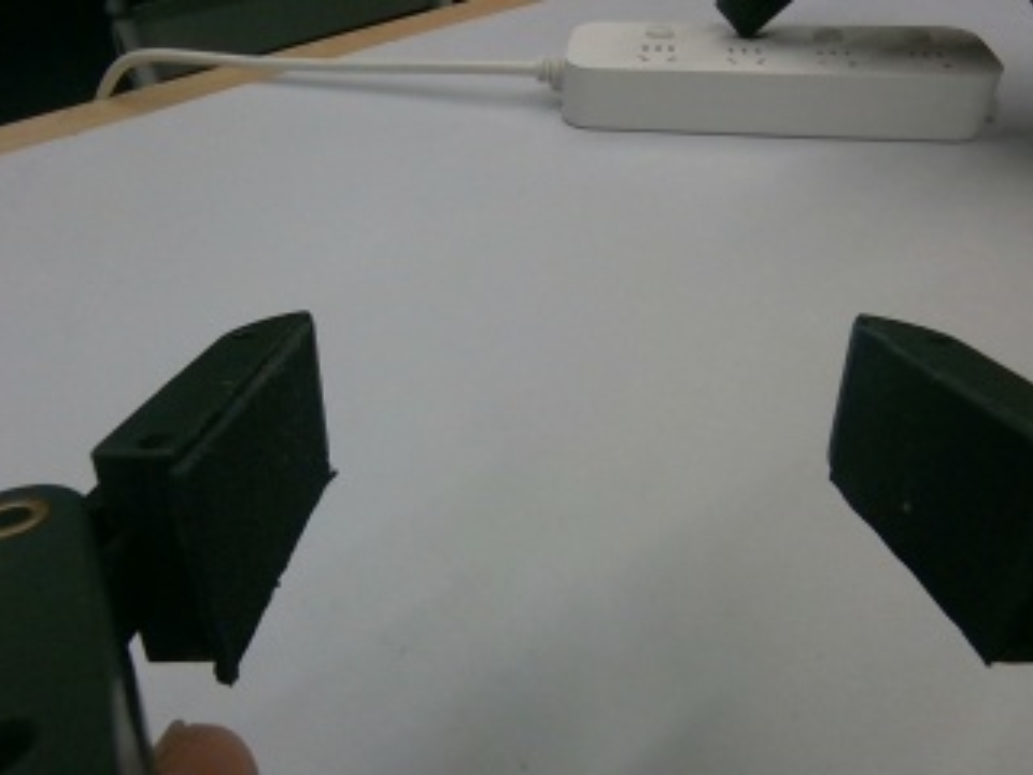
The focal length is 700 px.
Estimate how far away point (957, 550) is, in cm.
8.3
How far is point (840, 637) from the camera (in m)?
0.165
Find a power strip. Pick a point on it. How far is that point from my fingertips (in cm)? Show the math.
Where the fingertips would meet: at (592, 400), depth ≈ 11.2 cm
Power strip: at (808, 82), depth ≈ 32.7 cm
Ahead = object depth - fingertip depth = 32.7 - 11.2 = 21.5 cm
Right of the fingertips ≈ 12.1 cm
Down from the fingertips ≈ -14.5 cm
Straight-line distance = sqrt(ahead^2 + right^2 + down^2) = sqrt(21.5^2 + 12.1^2 + (-14.5)^2) = 28.6 cm
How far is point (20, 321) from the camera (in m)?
0.268
